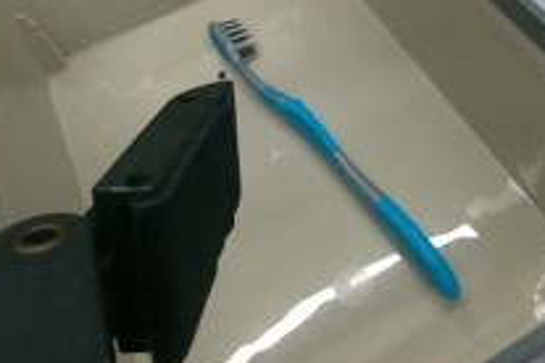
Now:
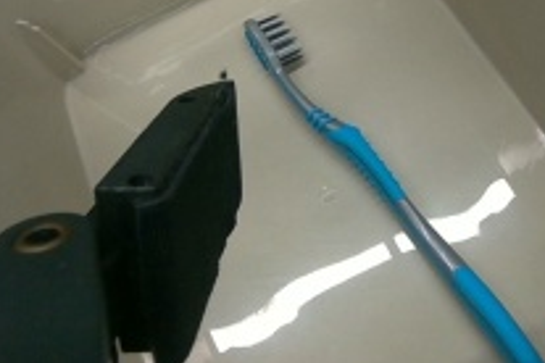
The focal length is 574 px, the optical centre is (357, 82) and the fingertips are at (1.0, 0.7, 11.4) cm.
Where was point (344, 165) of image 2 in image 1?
[289, 128]
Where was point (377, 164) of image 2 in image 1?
[317, 126]
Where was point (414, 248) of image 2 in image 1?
[346, 189]
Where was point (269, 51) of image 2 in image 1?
[229, 44]
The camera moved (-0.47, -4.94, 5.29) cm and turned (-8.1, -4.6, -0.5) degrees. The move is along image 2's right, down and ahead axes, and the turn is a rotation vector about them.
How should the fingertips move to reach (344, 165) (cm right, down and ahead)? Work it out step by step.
Same point in image 1: (289, 128)
Lens distortion: small
With the camera's turn undone = (289, 128) rotated by (8.1, 4.6, 0.5) degrees = (335, 46)
Parallax in y = 46 − 165 = -119 px
Pixels from centre = 46 − 82 = -36 px
Depth = (focal length × move down − pixels from centre × move ahead) ÷ parallax = (574 × (-4.94) − (-36) × 5.29) ÷ (-119) = (-2835.56 − (-190.44)) ÷ (-119) = -2645.12 ÷ (-119) = 22.2 cm
Right of the camera = (x − centre x) × depth ÷ focal length = (344 − 357) × 22.2 ÷ 574 = -0.5 cm
Down from the camera = (y − centre y) × depth ÷ focal length = (165 − 82) × 22.2 ÷ 574 = 3.2 cm
From the fingertips = (right, down, depth) − fingertips = (-0.5, 3.2, 22.2) − (1.0, 0.7, 11.4) = (-1.5, 2.5, 10.8) cm
Between the fingers? no
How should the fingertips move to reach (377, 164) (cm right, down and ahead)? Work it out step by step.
Same point in image 1: (317, 126)
Lens distortion: small
With the camera's turn undone = (317, 126) rotated by (8.1, 4.6, 0.5) degrees = (363, 45)
Parallax in y = 45 − 164 = -119 px
Pixels from centre = 45 − 82 = -37 px
Depth = (focal length × move down − pixels from centre × move ahead) ÷ parallax = (574 × (-4.94) − (-37) × 5.29) ÷ (-119) = (-2835.56 − (-195.73)) ÷ (-119) = -2639.83 ÷ (-119) = 22.2 cm
Right of the camera = (x − centre x) × depth ÷ focal length = (377 − 357) × 22.2 ÷ 574 = 0.8 cm
Down from the camera = (y − centre y) × depth ÷ focal length = (164 − 82) × 22.2 ÷ 574 = 3.2 cm
From the fingertips = (right, down, depth) − fingertips = (0.8, 3.2, 22.2) − (1.0, 0.7, 11.4) = (-0.2, 2.5, 10.8) cm
Between the fingers? no
